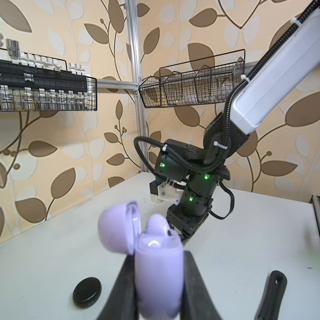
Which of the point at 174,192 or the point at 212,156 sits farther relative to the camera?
the point at 174,192

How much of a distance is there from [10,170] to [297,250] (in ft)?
2.514

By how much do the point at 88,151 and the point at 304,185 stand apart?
0.800 meters

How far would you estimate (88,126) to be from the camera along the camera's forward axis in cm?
71.3

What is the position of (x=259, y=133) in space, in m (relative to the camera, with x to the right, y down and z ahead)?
(0.367, -0.091, 0.654)

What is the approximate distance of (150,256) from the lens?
2.65 inches

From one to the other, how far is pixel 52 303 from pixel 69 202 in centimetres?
38.8

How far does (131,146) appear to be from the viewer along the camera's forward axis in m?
0.918

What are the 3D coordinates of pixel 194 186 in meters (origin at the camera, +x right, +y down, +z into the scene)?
(0.066, 0.048, 0.339)

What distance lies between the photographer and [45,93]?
43.2 cm

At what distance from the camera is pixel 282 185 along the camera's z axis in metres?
0.650

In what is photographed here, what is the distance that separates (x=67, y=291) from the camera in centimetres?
34.0

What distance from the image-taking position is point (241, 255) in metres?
0.391

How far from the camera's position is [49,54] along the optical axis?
0.576 meters

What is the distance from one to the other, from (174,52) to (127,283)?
84.4cm

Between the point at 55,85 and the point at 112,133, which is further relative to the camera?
the point at 112,133

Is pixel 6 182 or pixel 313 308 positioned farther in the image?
pixel 6 182
